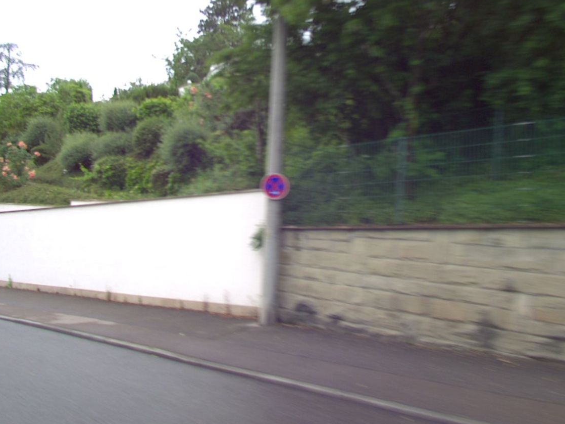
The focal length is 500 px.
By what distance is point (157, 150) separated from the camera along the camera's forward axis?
56.9ft

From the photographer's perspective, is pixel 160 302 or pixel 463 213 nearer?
pixel 463 213

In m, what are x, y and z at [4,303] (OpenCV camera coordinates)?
(-6.44, 2.07, 11.11)

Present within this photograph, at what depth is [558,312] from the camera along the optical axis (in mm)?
6267

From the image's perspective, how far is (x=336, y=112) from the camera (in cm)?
1031

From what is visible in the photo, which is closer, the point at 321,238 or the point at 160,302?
the point at 321,238

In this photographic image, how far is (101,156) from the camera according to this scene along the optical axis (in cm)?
1931

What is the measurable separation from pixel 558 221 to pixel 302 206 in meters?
4.82

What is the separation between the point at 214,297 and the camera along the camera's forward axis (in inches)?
382

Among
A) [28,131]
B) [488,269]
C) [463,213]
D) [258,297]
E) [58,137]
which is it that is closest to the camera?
[488,269]

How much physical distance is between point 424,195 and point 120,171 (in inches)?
497

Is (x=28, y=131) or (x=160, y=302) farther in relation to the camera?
(x=28, y=131)

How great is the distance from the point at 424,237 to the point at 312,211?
2692 millimetres

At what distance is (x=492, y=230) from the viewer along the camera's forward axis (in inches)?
267

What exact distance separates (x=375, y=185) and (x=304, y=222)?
1.42m

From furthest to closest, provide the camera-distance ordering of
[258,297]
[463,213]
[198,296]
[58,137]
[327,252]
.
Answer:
[58,137]
[198,296]
[258,297]
[327,252]
[463,213]

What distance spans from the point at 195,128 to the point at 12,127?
21.5 m

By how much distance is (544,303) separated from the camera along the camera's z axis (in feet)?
20.9

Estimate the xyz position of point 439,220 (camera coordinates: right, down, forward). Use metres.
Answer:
(2.29, 0.12, 7.70)

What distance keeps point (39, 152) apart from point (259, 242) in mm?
19100

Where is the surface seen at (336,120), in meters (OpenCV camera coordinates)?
(0.91, -1.54, 8.85)

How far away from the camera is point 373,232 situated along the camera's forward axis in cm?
772

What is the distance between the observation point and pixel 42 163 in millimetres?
24025
